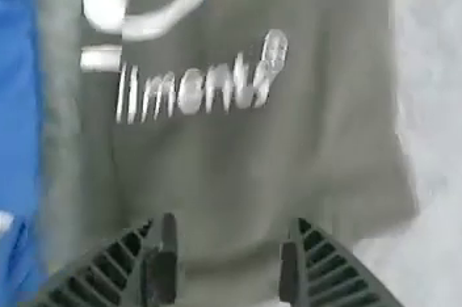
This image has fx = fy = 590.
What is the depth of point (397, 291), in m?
0.324
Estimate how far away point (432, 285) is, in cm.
33.5
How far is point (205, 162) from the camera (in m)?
0.260
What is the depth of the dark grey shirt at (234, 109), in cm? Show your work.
True span ≈ 15.3 cm
Edge pixels: (82, 116), (394, 102)
Apparent span = √((394 − 82)² + (116 − 102)²) = 312 px
Depth = focal length × true span ÷ apparent span = 590 × 15.3 ÷ 312 = 28.9 cm
